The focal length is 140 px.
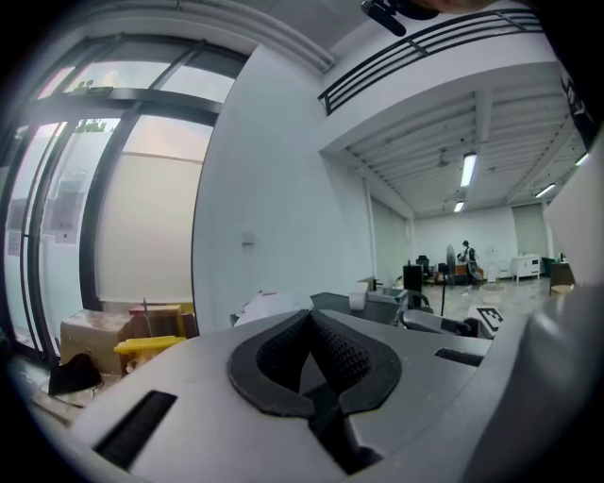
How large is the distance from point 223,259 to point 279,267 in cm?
45.8

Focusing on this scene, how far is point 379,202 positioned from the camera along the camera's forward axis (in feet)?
10.26

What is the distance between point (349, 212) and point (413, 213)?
477.3cm

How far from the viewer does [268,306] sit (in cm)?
47.9

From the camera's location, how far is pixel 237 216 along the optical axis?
993mm

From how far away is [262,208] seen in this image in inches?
44.45

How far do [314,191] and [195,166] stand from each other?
123.2 centimetres

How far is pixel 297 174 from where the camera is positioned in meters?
1.39

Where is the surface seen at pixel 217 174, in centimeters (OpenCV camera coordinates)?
(-65.5, -50.0, 91.0)

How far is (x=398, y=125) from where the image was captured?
1.34 meters

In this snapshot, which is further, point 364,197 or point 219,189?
point 364,197

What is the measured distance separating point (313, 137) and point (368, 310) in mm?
1982

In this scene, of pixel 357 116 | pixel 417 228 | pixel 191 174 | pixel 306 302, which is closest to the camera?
pixel 306 302

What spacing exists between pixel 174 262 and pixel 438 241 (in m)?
7.06

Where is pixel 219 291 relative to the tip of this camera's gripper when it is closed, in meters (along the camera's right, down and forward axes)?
(-0.595, 0.290, 0.751)

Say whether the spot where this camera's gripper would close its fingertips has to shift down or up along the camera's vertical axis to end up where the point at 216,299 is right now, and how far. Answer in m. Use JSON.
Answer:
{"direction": "down", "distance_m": 0.346}

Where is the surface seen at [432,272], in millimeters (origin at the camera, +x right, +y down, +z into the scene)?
(4811, 1185, 4288)

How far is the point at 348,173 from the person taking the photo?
2063 mm

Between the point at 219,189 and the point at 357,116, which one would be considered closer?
the point at 219,189

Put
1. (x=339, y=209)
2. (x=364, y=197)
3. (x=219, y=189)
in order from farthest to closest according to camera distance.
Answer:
(x=364, y=197) > (x=339, y=209) > (x=219, y=189)

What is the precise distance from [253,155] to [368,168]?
2.14m

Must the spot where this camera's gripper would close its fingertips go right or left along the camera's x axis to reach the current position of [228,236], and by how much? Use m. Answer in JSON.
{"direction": "left", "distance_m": 0.552}

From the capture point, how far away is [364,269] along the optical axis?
206.5cm

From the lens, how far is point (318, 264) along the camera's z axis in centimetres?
146.0

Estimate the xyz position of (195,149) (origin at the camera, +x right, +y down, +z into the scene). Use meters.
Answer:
(-1.069, -0.895, 1.050)

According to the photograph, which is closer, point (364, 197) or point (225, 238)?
point (225, 238)

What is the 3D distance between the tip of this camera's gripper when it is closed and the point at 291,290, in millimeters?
1187
